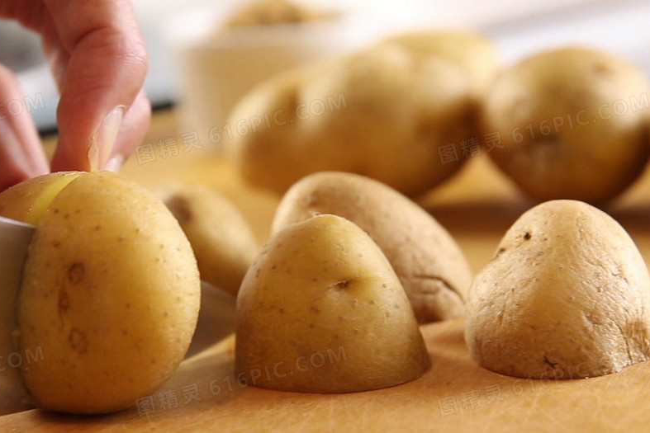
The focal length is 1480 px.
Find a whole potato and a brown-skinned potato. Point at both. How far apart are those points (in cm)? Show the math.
Whole potato: pixel (357, 120), depth ≈ 51.4 cm
Brown-skinned potato: pixel (565, 298), depth ≈ 34.8 cm
Offset across the image ≈ 6.5 cm
Depth offset = 51.4 − 34.8 = 16.6 cm
Total distance = √(offset across the image² + depth offset²) = √(6.5² + 16.6²) = 17.8 cm
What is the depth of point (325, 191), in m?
0.404
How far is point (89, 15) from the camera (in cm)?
40.0
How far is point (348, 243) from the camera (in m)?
0.356
